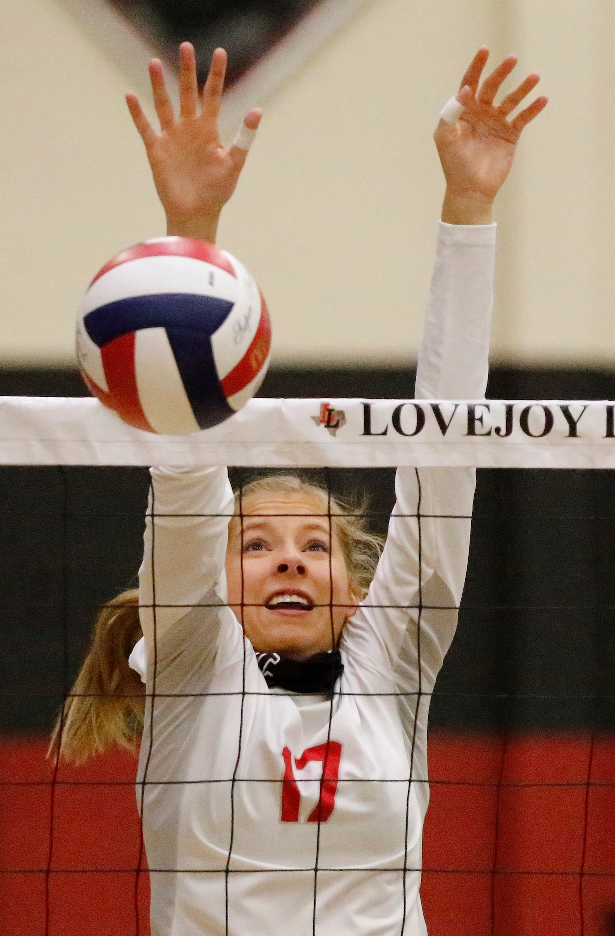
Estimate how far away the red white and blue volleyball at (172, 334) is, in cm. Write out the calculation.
Opposite edges: (172, 236), (172, 433)
Physical size ≈ 22.9 cm
Size in the image = 433 - 236 = 197 px
Focal length ≈ 6490 px
Distance = focal length × physical size / size in the image = 6490 × 22.9 / 197 = 754.4 cm
